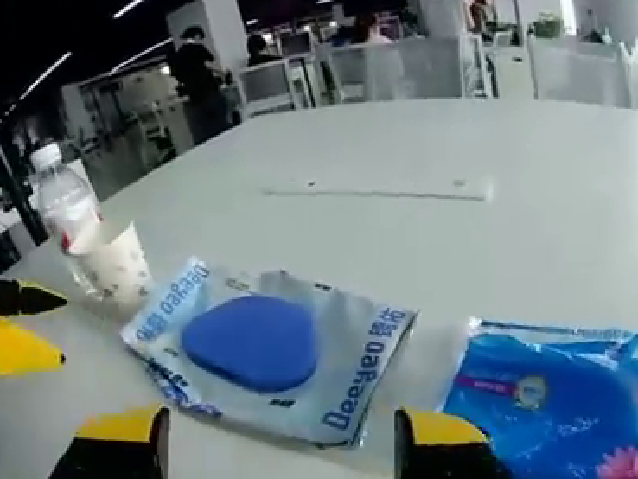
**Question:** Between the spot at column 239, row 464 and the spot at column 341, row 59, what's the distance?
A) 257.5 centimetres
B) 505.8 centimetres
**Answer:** A)

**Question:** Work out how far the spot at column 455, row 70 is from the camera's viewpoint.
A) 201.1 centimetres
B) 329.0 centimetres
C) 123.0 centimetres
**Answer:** C)

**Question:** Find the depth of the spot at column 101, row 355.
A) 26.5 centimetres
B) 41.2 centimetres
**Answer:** A)

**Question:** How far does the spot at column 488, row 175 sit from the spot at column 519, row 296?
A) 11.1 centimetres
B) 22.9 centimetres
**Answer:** B)

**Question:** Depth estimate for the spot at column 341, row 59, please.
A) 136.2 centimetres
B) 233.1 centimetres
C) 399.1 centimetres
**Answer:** B)

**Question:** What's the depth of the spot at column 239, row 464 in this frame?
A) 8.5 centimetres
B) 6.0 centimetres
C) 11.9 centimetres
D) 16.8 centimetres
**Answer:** D)

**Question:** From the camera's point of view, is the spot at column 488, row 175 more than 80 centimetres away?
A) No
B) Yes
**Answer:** A)

